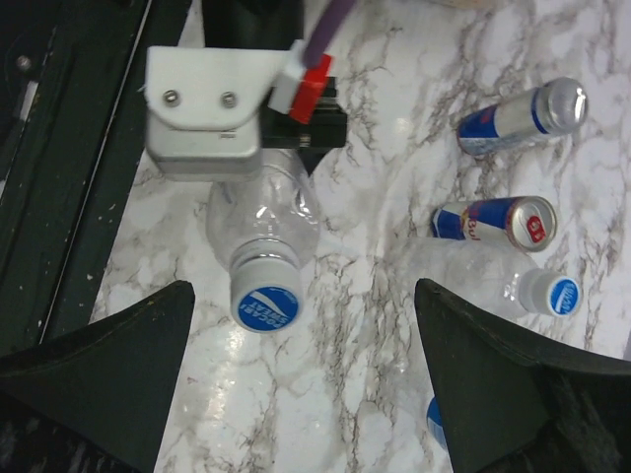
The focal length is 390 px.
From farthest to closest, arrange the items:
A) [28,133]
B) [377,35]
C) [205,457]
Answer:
[377,35] → [205,457] → [28,133]

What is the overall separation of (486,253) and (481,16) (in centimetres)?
34.0

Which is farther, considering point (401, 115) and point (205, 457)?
point (401, 115)

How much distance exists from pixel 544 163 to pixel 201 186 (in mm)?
441

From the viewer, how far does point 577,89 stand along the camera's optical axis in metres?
0.346

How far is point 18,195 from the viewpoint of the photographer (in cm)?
34.7

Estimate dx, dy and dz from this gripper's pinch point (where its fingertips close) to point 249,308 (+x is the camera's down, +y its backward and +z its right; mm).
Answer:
(8, -5, -21)

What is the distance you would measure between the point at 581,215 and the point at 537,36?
0.247m

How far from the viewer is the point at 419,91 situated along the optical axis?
0.456 m

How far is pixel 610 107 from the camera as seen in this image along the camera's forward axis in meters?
0.541

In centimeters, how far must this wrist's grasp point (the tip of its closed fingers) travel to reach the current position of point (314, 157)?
11.8

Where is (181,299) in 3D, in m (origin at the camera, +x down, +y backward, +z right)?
(0.022, -0.138, -0.049)

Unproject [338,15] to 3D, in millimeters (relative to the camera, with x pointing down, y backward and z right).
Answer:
(-65, -112, 6)

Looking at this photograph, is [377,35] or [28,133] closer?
[28,133]

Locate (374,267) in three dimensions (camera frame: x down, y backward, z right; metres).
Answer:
(0.034, -0.449, 0.065)

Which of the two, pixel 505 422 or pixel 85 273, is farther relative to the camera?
pixel 85 273

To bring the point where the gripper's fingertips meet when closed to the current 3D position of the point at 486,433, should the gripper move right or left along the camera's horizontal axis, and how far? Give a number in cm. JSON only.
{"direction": "right", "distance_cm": 4.4}

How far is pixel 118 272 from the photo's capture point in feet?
1.228

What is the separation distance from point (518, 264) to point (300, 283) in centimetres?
20.3

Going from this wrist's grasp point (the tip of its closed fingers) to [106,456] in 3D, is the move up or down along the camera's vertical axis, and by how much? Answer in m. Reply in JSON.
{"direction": "down", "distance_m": 0.031}

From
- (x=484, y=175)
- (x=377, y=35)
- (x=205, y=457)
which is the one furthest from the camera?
(x=484, y=175)

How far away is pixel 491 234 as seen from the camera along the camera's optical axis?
36.5 cm

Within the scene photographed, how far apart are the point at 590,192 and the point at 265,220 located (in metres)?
0.545

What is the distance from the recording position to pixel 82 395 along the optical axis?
0.079m

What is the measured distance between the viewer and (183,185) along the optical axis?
1.272ft

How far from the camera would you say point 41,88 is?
0.348 m

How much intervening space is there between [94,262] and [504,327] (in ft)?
1.262
